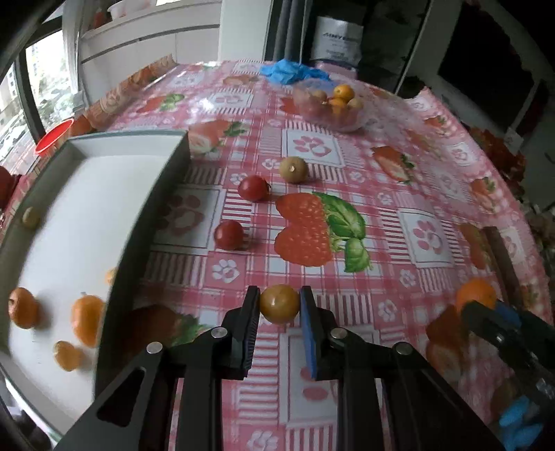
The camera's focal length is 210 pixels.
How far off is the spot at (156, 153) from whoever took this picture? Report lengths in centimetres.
19.9 centimetres
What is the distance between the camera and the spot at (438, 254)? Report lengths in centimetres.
19.1 centimetres
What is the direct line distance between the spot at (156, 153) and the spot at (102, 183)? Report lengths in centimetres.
7.4 centimetres
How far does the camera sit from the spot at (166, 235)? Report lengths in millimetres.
160 millimetres
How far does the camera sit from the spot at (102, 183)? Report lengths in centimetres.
17.3 centimetres
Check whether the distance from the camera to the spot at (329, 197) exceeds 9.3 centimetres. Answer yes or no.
yes
